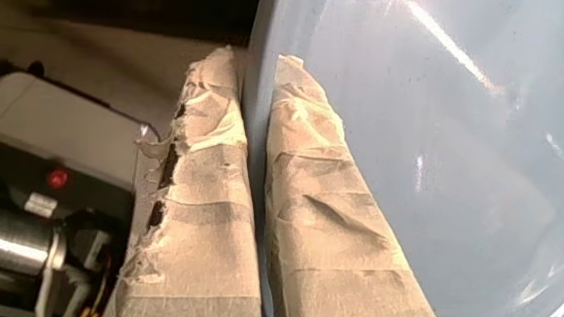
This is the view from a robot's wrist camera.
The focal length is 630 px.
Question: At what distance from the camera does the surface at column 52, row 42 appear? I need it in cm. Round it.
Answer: I'd estimate 104 cm.

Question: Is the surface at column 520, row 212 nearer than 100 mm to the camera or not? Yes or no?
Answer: no

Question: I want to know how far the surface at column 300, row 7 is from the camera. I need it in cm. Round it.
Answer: Depth: 13 cm.

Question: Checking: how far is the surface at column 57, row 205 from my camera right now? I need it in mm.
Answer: Roughly 869 mm.

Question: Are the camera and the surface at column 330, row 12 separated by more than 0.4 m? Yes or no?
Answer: no

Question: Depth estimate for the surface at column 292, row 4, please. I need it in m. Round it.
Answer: Around 0.12 m.

